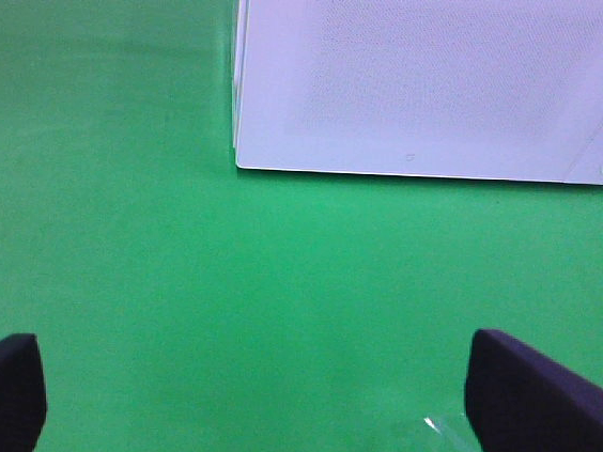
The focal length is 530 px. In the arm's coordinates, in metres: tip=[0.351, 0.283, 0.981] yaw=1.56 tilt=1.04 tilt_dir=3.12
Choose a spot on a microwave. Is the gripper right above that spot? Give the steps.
Microwave: at (421, 84)
Spot straight below the gripper: below the picture
Gap right in the picture: about 0.145 m
Gap up in the picture: about 0.330 m
Picture right, in the arm's axes = (cos(yaw), sin(yaw)) = (cos(1.56), sin(1.56)) = (0.011, 1.000)
Picture up, in the arm's axes = (-sin(yaw), cos(yaw)) = (-1.000, 0.011)
Move = gap right * picture right + gap up * picture up = 0.145 * (0.011, 1.000) + 0.330 * (-1.000, 0.011) = (-0.328, 0.149) m
Target = tip + move = (0.351, 0.283) + (-0.328, 0.149) = (0.023, 0.432) m
Distance to move = sqrt((-0.328)^2 + 0.149^2) = 0.360 m
Lined up (within 0.02 m)? 0.360 >= 0.02, so no
